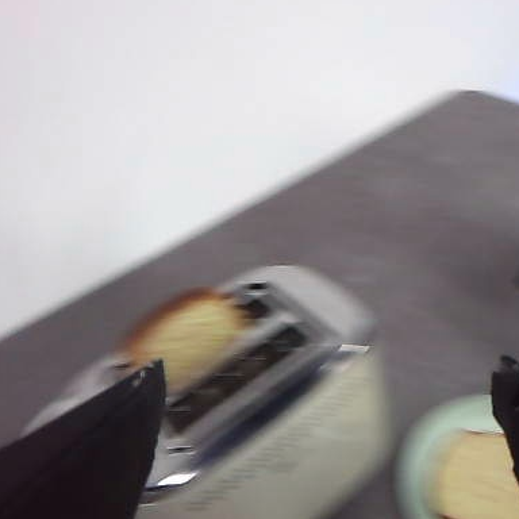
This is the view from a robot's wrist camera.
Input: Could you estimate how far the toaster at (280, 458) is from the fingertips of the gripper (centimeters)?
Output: 39
